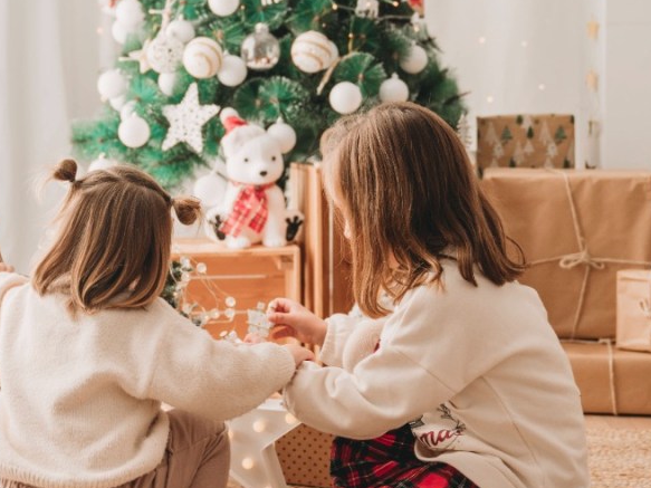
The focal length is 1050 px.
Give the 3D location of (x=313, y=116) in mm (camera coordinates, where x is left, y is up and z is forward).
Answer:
(29, 299, 2474)

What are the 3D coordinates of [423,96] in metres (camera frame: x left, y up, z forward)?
(-0.24, 0.36, 2.62)

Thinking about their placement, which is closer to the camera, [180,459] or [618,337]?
[180,459]

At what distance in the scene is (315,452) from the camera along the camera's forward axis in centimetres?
181

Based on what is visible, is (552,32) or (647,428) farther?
(552,32)

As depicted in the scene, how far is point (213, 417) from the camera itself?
134 centimetres

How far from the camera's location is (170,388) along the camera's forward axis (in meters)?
1.28

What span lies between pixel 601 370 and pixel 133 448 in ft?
4.11

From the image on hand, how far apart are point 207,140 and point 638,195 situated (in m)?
1.00

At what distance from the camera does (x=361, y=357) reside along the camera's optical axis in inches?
60.8

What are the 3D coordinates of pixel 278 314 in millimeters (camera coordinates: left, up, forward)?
(71, -107, 1593)

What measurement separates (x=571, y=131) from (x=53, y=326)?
68.4 inches

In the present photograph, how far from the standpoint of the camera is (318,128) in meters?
2.49

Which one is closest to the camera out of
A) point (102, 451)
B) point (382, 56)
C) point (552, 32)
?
point (102, 451)

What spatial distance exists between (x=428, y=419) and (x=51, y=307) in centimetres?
52

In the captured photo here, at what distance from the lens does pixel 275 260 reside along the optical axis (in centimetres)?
248

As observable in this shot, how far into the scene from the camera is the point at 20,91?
10.0 ft

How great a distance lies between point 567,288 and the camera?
238cm

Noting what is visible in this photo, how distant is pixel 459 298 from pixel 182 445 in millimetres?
416

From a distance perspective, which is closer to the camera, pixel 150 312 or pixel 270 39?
pixel 150 312

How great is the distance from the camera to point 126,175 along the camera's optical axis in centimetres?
137

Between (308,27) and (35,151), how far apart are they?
3.52 feet

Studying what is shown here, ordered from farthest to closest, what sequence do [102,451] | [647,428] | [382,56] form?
[382,56]
[647,428]
[102,451]
